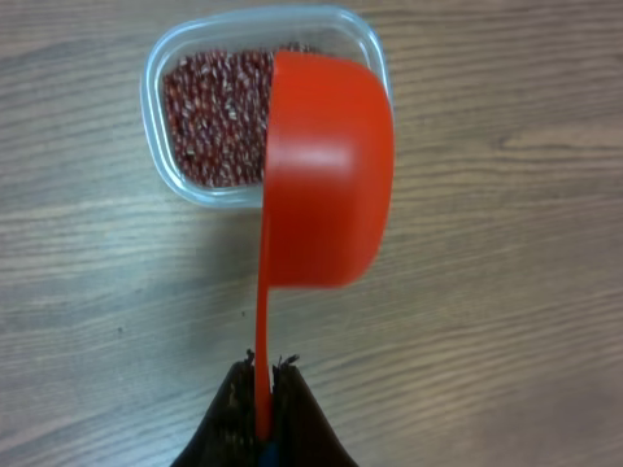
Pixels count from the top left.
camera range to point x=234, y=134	11 inches
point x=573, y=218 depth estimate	17 inches
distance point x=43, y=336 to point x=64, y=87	7 inches
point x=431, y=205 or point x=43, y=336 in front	point x=43, y=336
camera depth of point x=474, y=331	16 inches
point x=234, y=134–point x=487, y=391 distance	13 inches
